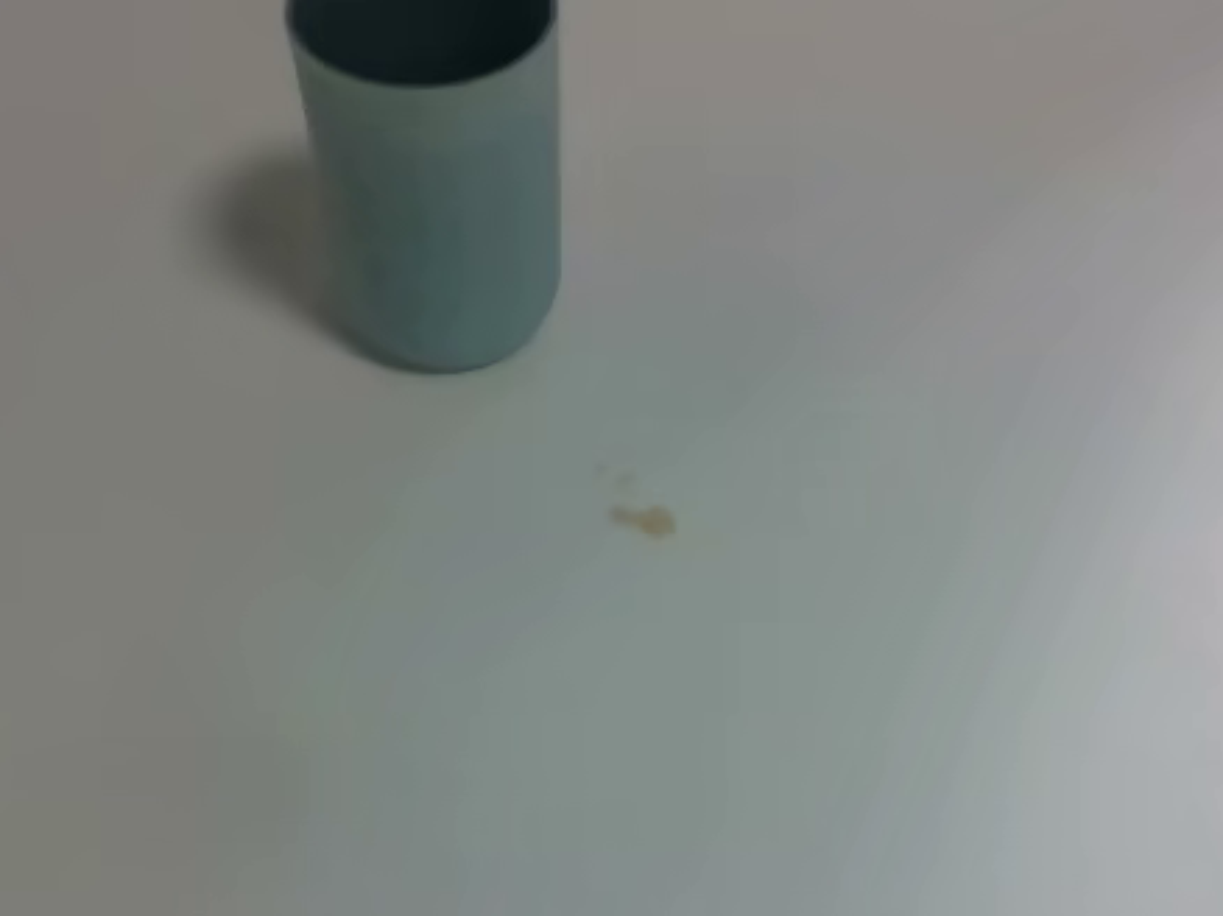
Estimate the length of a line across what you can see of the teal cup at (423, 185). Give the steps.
True span ≈ 6.4 cm
Edge pixels: (319, 185), (559, 185)
Span in the image = 559 - 319 = 240 px
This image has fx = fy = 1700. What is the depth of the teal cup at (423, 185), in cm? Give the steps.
Distance = focal length × true span / span in the image = 1700 × 6.4 / 240 = 45.3 cm
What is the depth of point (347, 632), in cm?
43.6
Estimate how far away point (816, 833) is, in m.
0.405
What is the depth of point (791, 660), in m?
0.436
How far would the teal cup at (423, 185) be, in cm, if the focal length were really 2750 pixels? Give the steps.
Distance = focal length × true span / span in the image = 2750 × 6.4 / 240 = 73.3 cm
